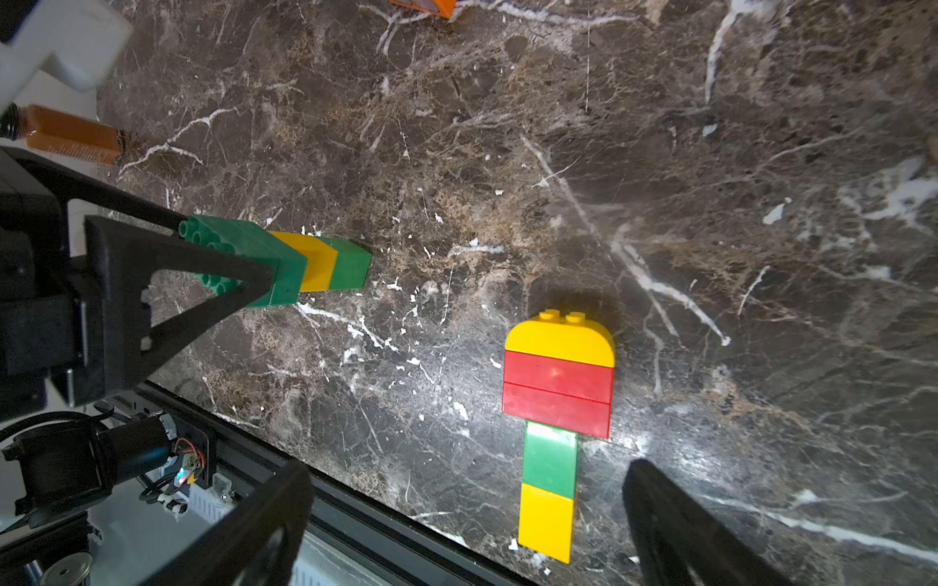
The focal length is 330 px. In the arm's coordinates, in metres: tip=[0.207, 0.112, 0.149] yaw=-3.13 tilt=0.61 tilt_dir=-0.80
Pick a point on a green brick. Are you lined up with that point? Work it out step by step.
Green brick: at (548, 469)
Going straight down, the gripper lands at: (551, 377)
Offset right in the picture ≈ -0.002 m
Offset up in the picture ≈ -0.053 m
Picture right, in the arm's axes = (cos(yaw), sin(yaw)) = (cos(-3.13), sin(-3.13)) = (-1.000, -0.012)
Picture up, in the arm's axes = (-sin(yaw), cos(yaw)) = (0.012, -1.000)
Move = offset right * picture right + offset up * picture up = -0.002 * (-1.000, -0.012) + (-0.053) * (0.012, -1.000) = (0.001, 0.053) m
New position = tip + move = (0.207, 0.112) + (0.001, 0.053) = (0.208, 0.165) m
Distance to move = sqrt(0.001^2 + 0.053^2) = 0.053 m
Lined up (within 0.02 m)? 0.053 >= 0.02, so no
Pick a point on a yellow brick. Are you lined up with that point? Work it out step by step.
Yellow brick: at (545, 526)
Going straight down, the gripper lands at: (551, 377)
Offset right in the picture ≈ -0.003 m
Offset up in the picture ≈ -0.087 m
Picture right, in the arm's axes = (cos(yaw), sin(yaw)) = (cos(-3.13), sin(-3.13)) = (-1.000, -0.012)
Picture up, in the arm's axes = (-sin(yaw), cos(yaw)) = (0.012, -1.000)
Move = offset right * picture right + offset up * picture up = -0.003 * (-1.000, -0.012) + (-0.087) * (0.012, -1.000) = (0.002, 0.087) m
New position = tip + move = (0.207, 0.112) + (0.002, 0.087) = (0.209, 0.199) m
Distance to move = sqrt(0.002^2 + 0.087^2) = 0.087 m
Lined up (within 0.02 m)? 0.087 >= 0.02, so no
